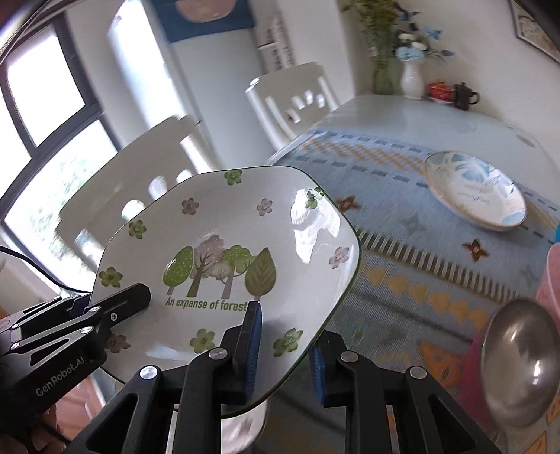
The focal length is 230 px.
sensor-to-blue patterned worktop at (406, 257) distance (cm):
23.5
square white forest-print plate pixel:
(224, 264)
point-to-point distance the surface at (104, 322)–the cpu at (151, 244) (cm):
cpu not found
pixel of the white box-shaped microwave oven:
no white box-shaped microwave oven in view
